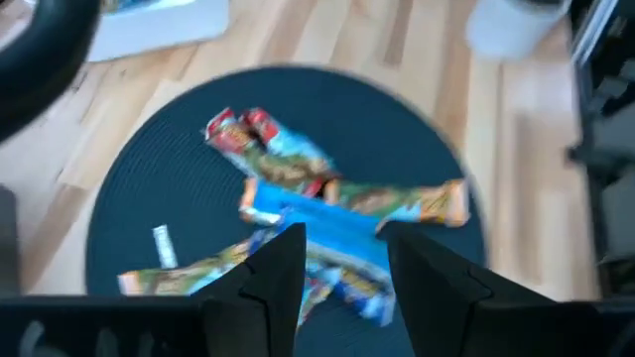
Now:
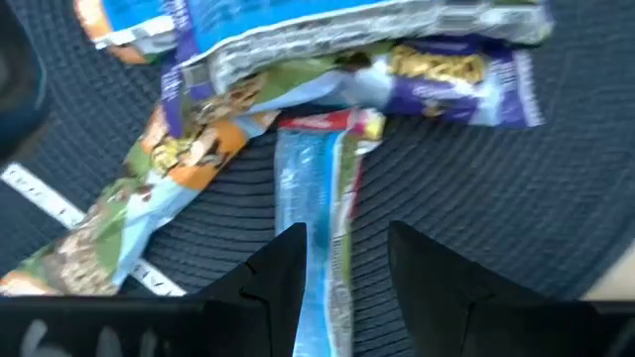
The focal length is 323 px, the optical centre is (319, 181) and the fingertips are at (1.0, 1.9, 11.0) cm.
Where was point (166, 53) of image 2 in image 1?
[261, 225]
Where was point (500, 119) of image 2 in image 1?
[373, 314]
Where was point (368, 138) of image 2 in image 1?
[321, 295]
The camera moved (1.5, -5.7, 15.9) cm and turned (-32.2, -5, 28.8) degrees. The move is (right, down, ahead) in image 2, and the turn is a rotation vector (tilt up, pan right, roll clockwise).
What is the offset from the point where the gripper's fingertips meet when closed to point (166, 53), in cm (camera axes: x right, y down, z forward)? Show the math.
Same point in image 1: (261, 225)
Lens distortion: small
Corrected for the turn = (261, 225) rotated by (32.2, 5, -28.8) degrees = (269, 61)
Shift in x = 269 − 166 = 103 px
Pixels from centre = 269 − 319 = -50 px
Depth = (focal length × move right − pixels from centre × move ahead) / shift = (323 × 1.5 − (-50) × 15.9) / 103 = (484.5 − (-795)) / 103 = 1279.5 / 103 = 12.4 cm
Right of the camera ≈ -6.0 cm
Down from the camera ≈ -5.0 cm
Offset = (right, down, depth) − fingertips = (-6.0, -5.0, 12.4) − (1.0, 1.9, 11.0) = (-7.0, -6.9, 1.4) cm
Between the fingers? no
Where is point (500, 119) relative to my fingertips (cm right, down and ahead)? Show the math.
Same point in image 1: (373, 314)
Lens distortion: small
Corrected for the turn = (373, 314) rotated by (32.2, 5, -28.8) degrees = (411, 84)
Shift in x = 411 − 500 = -89 px
Pixels from centre = 411 − 319 = 92 px
Depth = (focal length × move right − pixels from centre × move ahead) / shift = (323 × 1.5 − 92 × 15.9) / (-89) = (484.5 − 1462.8) / (-89) = -978.3 / (-89) = 11.0 cm
Right of the camera = (x − centre x) × depth / focal length = (500 − 319) × 11.0 / 323 = 6.2 cm
Down from the camera = (y − centre y) × depth / focal length = (119 − 181) × 11.0 / 323 = -2.1 cm
Offset = (right, down, depth) − fingertips = (6.2, -2.1, 11.0) − (1.0, 1.9, 11.0) = (5.2, -4.0, 0.0) cm
Between the fingers? no
